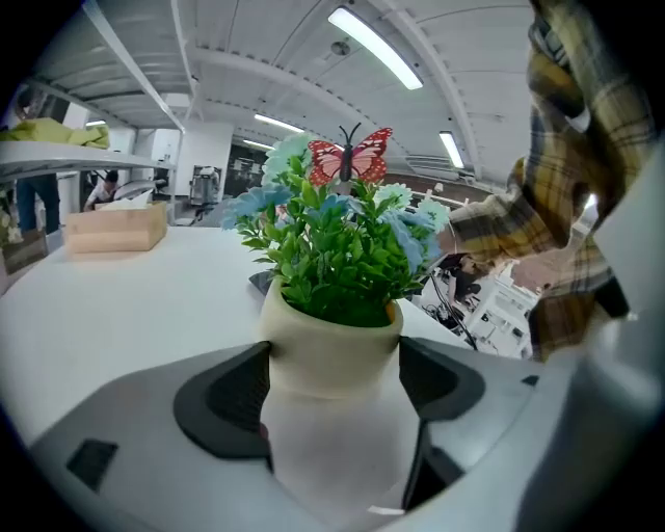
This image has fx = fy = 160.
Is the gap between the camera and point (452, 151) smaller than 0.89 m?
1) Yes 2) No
2
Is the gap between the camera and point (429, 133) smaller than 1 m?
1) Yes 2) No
2
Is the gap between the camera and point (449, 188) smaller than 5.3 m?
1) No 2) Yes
2
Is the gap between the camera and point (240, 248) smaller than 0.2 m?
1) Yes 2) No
2
